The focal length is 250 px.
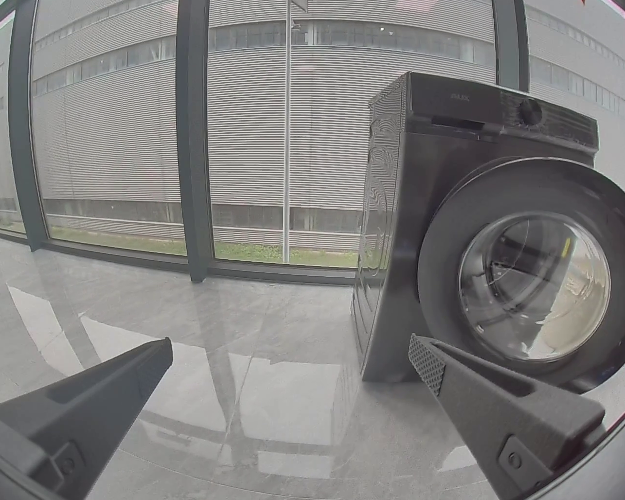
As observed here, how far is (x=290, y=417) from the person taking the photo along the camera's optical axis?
0.634m

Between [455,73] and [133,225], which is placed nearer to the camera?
[455,73]

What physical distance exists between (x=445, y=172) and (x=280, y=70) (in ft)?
2.865

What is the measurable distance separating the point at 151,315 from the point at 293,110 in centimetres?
108.4

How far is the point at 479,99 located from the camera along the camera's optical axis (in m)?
0.404

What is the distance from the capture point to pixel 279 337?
0.919 metres

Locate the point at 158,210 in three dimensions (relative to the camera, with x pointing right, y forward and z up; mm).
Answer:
(-828, 1198, 195)

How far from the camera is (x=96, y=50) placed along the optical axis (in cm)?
80.4

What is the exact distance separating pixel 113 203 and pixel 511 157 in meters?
1.766

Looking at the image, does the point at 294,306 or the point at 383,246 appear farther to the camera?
the point at 294,306

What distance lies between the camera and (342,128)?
102.6 centimetres

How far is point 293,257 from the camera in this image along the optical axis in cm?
128.4

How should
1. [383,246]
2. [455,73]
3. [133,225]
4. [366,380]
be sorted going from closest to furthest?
[383,246]
[366,380]
[455,73]
[133,225]

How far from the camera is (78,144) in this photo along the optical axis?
1030mm

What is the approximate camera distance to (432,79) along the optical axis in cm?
39.6

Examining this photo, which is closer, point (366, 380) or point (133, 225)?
point (366, 380)

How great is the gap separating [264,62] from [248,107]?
217 millimetres

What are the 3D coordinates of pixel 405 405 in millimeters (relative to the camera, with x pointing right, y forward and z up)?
(277, 674, -459)

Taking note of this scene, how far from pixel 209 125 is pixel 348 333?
3.598 feet

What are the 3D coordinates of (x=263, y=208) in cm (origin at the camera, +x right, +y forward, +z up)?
(-23.6, 118.9, 19.6)

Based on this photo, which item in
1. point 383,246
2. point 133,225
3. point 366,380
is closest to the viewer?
point 383,246

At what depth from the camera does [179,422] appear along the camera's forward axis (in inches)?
22.27

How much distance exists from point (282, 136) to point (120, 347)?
1083 millimetres
